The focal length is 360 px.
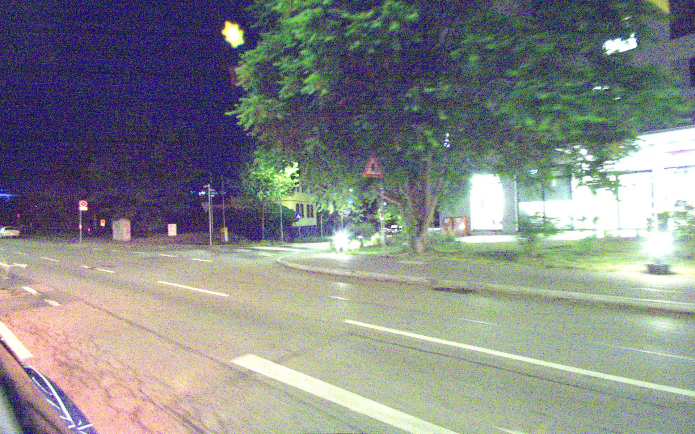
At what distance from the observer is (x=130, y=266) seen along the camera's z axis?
41.2 ft

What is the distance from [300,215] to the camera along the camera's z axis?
121 ft

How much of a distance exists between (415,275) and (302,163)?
5.77 m

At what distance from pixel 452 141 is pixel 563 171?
3169 millimetres

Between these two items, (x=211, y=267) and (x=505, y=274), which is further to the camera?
(x=211, y=267)

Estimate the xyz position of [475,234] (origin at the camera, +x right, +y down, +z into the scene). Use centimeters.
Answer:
(838, 116, 2267)

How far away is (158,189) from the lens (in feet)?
90.9

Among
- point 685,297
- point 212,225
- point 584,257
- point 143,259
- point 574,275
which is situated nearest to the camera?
point 685,297

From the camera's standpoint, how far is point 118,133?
28662 millimetres

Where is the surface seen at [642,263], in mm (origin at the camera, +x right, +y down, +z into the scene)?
(7210, 1124, 8673)

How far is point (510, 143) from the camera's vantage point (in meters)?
10.9

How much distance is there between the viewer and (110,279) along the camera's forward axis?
9.59 meters

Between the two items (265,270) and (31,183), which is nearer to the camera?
(265,270)

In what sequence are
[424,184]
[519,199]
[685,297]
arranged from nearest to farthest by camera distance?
1. [685,297]
2. [424,184]
3. [519,199]

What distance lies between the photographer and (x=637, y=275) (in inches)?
289

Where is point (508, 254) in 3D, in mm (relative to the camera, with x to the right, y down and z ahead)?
(5453, 1223, 11874)

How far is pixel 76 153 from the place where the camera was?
3680 centimetres

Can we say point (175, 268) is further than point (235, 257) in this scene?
No

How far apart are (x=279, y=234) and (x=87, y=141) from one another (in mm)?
21719

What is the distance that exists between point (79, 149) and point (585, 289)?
1750 inches

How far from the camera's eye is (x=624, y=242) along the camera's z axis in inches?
520

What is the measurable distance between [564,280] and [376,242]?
558 inches

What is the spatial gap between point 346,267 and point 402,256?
6.99 feet
